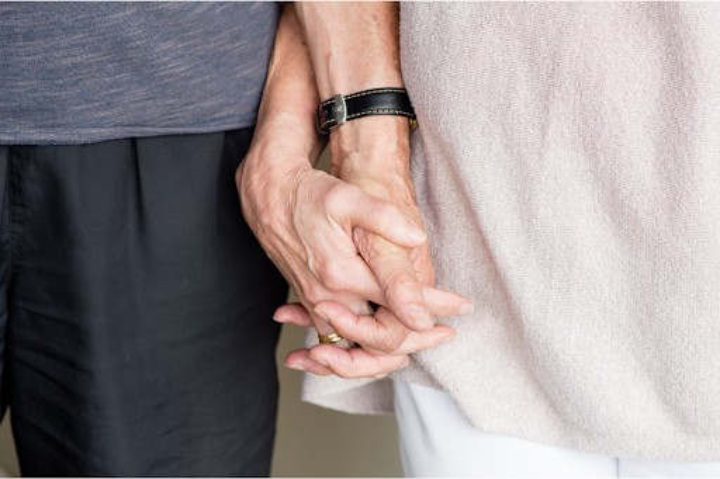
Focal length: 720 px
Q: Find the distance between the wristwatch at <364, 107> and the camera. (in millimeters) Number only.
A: 502
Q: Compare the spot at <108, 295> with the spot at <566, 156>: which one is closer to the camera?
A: spot at <566, 156>
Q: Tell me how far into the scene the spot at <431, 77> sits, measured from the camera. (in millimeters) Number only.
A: 471
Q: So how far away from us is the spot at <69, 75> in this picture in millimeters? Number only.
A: 471
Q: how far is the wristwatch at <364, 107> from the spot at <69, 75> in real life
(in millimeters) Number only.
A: 198
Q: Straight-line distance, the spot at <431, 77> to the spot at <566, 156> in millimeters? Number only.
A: 102
